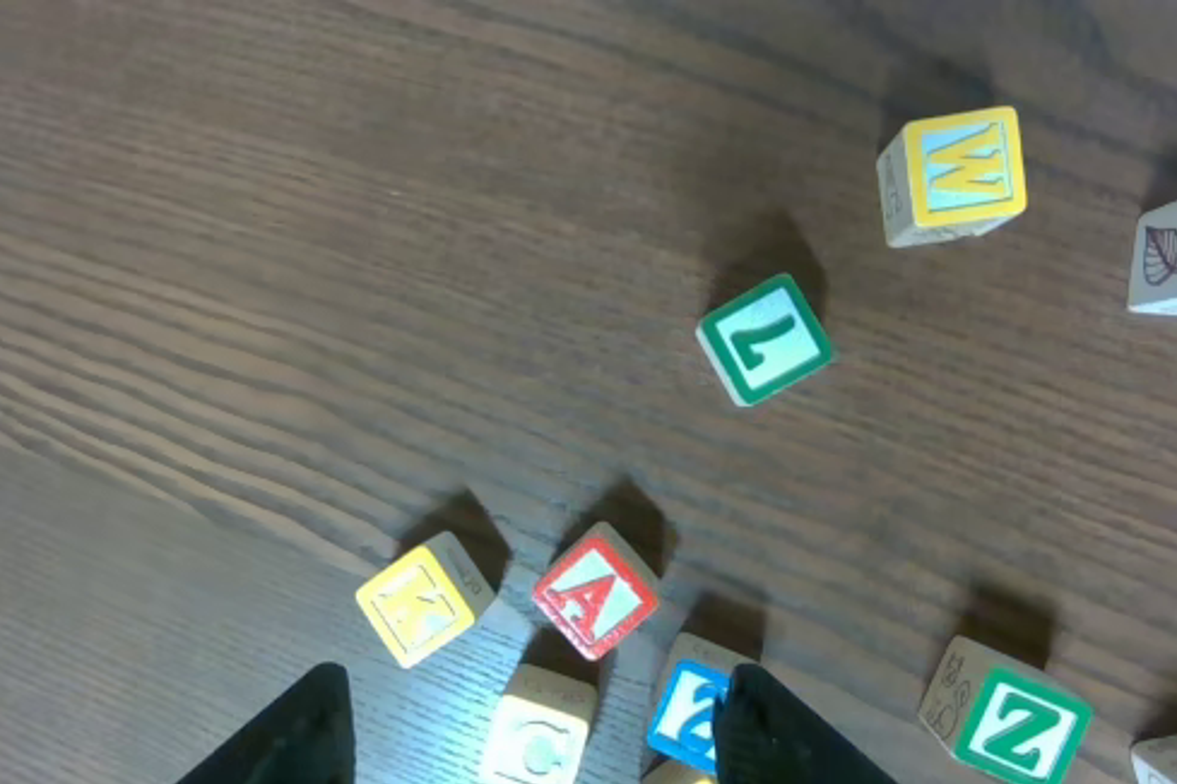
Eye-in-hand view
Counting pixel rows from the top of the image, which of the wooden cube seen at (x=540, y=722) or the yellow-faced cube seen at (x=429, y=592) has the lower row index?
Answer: the yellow-faced cube
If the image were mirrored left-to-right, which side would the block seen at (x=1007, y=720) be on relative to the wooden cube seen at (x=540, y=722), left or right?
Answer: left
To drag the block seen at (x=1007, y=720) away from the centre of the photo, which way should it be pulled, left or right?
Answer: right
